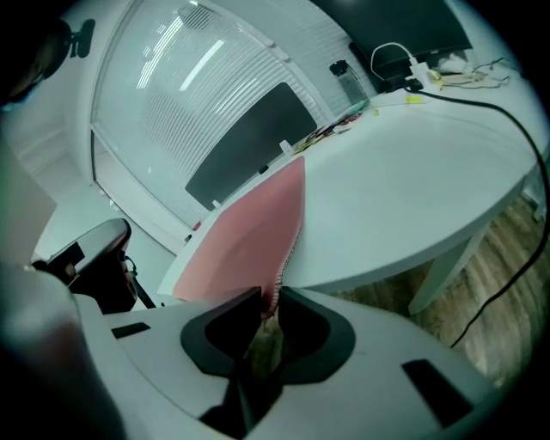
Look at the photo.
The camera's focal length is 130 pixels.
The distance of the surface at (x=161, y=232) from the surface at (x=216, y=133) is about 162.1 cm.
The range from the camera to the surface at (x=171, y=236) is 150.1 cm.
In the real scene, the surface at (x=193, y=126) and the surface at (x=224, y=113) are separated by 18.5 cm, point to point.
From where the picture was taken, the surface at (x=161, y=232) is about 141.7 cm away.
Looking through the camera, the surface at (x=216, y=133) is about 52.8 cm away.
